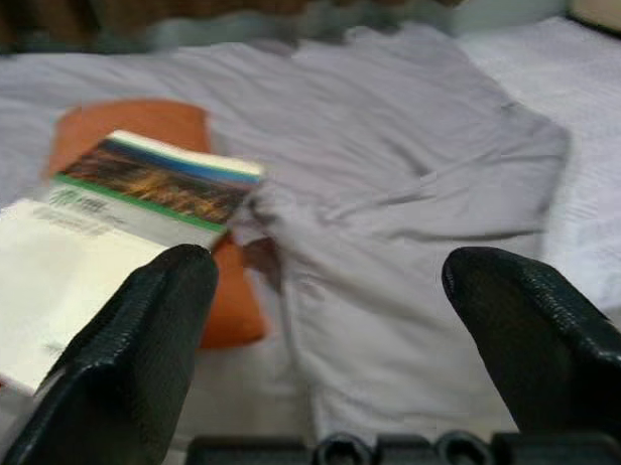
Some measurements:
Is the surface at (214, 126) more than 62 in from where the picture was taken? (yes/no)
no
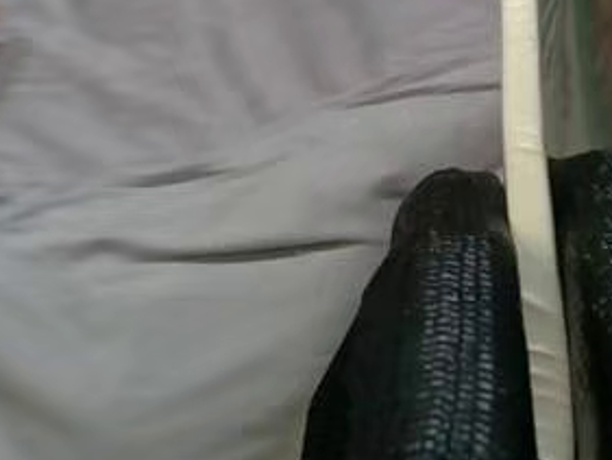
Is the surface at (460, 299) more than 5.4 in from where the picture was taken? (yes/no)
no
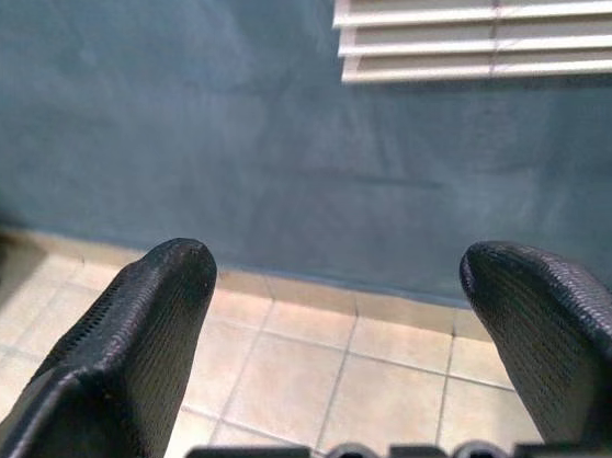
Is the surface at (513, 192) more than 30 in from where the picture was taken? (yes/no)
no
